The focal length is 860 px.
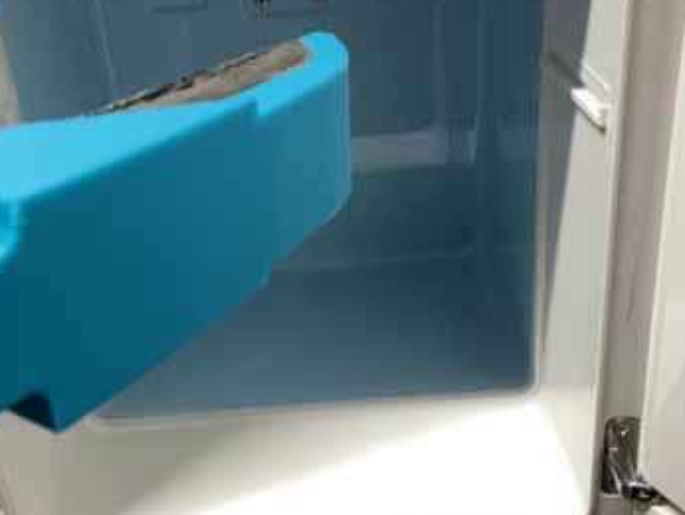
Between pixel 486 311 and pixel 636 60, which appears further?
pixel 486 311

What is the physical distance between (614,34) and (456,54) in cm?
20.8

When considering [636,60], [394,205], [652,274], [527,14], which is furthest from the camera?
[394,205]

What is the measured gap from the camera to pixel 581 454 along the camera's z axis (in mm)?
331

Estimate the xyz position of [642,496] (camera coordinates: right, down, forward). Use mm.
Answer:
(105, 83, 305)

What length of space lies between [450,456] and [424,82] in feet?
0.664

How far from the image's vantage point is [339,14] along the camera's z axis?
1.458 ft

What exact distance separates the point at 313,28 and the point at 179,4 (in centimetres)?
7.0

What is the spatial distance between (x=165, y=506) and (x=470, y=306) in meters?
0.189

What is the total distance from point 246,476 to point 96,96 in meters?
0.206

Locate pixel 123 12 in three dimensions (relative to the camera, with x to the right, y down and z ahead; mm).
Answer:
(-111, -125, 436)

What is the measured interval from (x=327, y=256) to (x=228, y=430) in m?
0.146

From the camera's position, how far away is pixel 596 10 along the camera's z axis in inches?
10.40

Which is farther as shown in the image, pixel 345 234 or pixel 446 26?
pixel 345 234

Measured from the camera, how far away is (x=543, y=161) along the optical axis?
34.4cm

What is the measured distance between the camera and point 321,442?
38.1 cm

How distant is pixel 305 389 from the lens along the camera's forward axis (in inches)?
16.25

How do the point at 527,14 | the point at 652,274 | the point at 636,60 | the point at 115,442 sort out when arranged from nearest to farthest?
1. the point at 636,60
2. the point at 652,274
3. the point at 527,14
4. the point at 115,442

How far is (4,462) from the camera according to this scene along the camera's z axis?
1.033ft

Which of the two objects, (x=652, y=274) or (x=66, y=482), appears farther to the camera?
(x=66, y=482)

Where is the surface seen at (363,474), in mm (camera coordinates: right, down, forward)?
(9, 90, 363)

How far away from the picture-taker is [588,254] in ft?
0.982

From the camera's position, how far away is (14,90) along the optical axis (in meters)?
0.330
